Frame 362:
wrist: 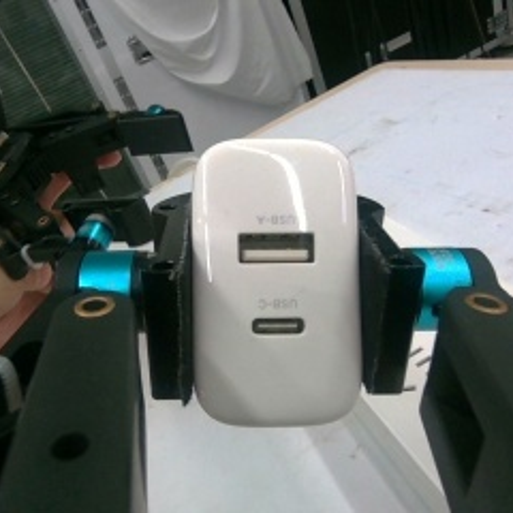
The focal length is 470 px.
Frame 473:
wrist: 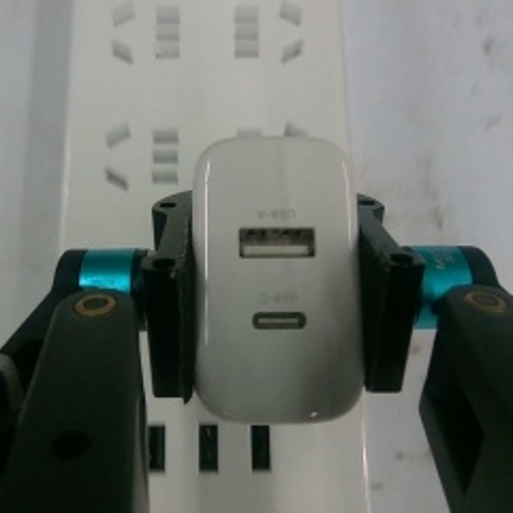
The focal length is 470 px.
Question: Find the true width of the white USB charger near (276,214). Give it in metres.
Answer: 0.033 metres

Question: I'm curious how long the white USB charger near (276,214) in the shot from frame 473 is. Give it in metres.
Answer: 0.059 metres

